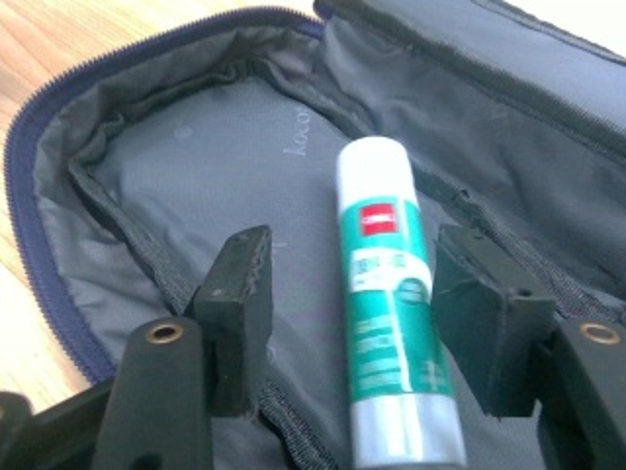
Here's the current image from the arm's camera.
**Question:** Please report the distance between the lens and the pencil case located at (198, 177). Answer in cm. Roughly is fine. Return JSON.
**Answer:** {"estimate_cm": 16}

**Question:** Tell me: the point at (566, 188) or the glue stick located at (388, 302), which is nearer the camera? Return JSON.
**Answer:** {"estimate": "glue stick located at (388, 302)"}

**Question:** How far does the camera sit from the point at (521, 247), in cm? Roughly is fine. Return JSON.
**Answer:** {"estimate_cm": 14}

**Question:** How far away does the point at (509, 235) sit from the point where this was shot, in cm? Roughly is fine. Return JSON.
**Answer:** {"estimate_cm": 14}

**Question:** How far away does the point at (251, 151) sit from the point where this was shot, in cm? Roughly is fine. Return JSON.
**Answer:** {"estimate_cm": 17}

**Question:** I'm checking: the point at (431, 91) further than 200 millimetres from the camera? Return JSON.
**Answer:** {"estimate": false}

